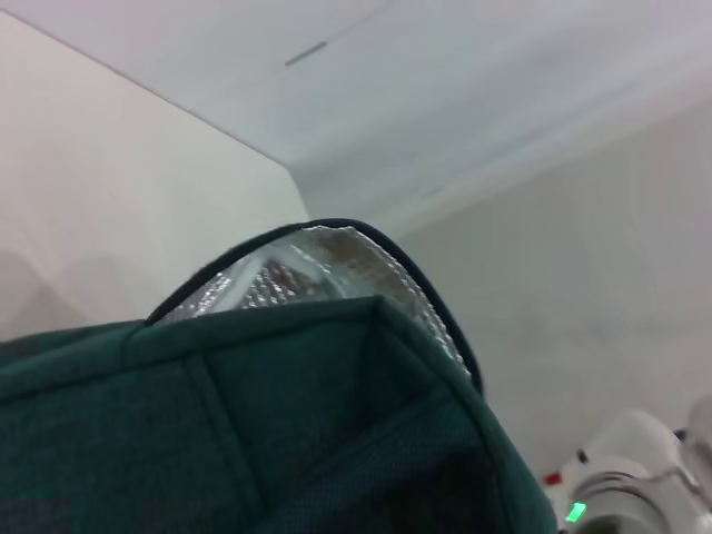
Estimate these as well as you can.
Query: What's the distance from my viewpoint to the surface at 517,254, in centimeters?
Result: 140.0 cm
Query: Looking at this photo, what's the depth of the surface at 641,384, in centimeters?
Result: 135.0 cm
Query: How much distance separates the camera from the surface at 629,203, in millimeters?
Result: 1358 mm
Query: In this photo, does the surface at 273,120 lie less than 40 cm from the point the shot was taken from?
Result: No
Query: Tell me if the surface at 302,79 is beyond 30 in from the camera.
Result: No
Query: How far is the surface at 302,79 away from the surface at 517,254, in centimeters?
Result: 87.1 cm
